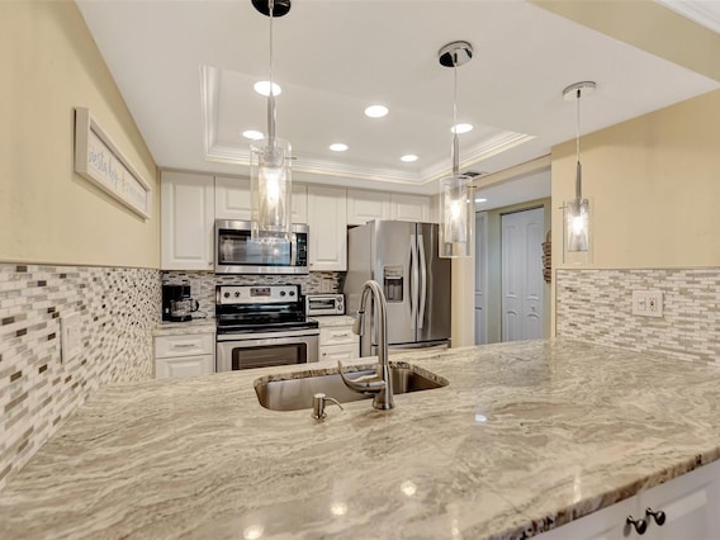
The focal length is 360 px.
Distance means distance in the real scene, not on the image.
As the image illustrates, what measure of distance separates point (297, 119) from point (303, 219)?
1.11 m

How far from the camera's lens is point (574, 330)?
2061 millimetres

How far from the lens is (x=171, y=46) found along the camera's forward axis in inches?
45.7

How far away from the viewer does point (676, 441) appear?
830 millimetres

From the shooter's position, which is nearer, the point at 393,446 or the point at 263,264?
the point at 393,446

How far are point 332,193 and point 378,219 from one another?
50 cm

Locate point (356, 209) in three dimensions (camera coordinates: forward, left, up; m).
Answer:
(3.39, 0.04, 0.57)

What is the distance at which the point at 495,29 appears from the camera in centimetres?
112

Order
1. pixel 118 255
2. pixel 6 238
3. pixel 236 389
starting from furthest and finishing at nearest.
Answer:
pixel 118 255 → pixel 236 389 → pixel 6 238

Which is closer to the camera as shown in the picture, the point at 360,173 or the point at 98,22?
the point at 98,22

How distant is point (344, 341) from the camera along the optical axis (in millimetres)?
3036

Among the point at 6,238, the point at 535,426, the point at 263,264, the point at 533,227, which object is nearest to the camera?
the point at 6,238

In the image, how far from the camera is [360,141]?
252cm

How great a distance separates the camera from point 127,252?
1.59m

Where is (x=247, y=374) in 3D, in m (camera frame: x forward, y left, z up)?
(1.28, 0.41, -0.38)

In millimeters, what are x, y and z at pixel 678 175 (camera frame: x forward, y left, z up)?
(1645, -1429, 423)

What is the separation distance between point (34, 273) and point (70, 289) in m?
0.20

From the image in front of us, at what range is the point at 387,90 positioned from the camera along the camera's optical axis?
1.48m

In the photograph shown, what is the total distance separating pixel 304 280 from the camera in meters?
3.42

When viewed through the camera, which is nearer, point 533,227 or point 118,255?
point 118,255

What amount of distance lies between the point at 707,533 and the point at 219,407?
1.23 meters

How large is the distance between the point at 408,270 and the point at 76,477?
2614 mm

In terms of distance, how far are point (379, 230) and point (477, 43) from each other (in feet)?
6.02
